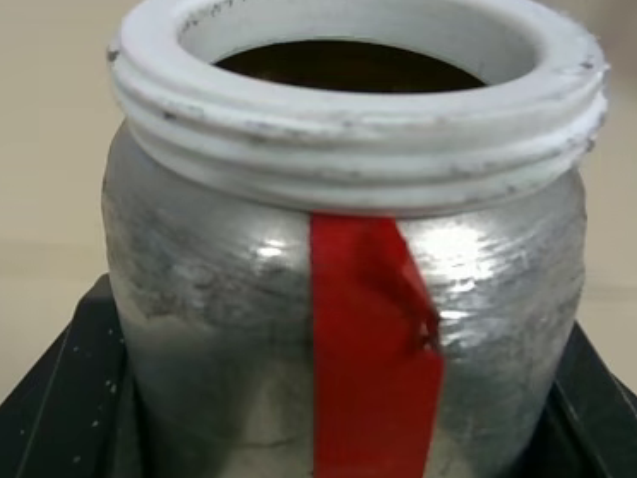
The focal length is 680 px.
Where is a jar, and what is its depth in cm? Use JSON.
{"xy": [211, 168], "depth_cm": 5.4}
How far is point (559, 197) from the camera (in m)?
0.057
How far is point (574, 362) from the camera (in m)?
0.069
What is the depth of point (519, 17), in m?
0.063
